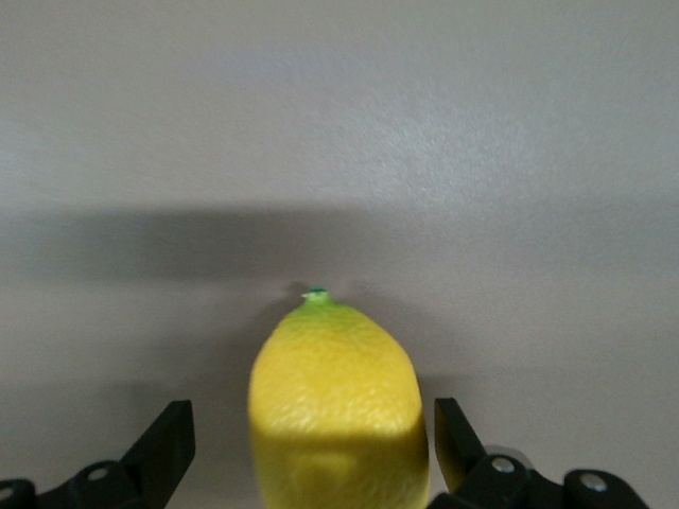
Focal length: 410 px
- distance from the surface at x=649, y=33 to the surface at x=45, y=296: 0.266 m
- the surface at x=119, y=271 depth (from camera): 0.169 m
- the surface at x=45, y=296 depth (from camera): 0.170 m
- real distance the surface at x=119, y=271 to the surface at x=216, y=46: 0.099 m
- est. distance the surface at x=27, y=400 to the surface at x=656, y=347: 0.276 m
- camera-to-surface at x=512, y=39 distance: 0.159 m
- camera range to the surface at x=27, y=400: 0.177 m
